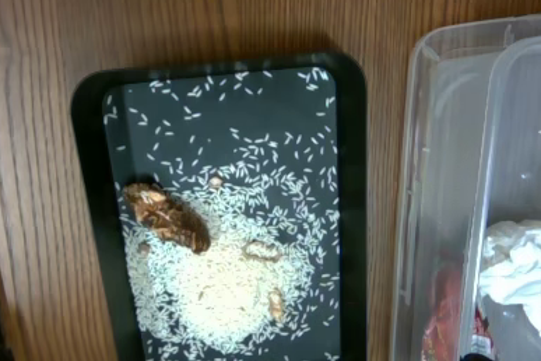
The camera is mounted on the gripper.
Please, the length of the brown scrap at pixel x=167, y=216?
Answer:
0.075 m
Measure the width of the brown scrap at pixel x=167, y=216 from the image.
Answer:
0.027 m
How far into the scene is the brown scrap at pixel x=167, y=216, counting from the camera?
Answer:
0.327 m
